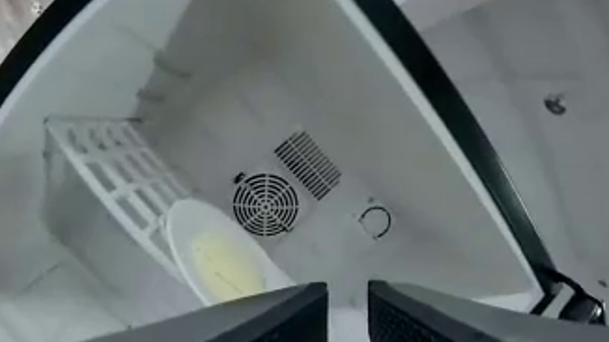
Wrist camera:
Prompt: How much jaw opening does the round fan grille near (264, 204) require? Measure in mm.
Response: 84 mm.

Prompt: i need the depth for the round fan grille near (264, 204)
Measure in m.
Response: 0.335 m.

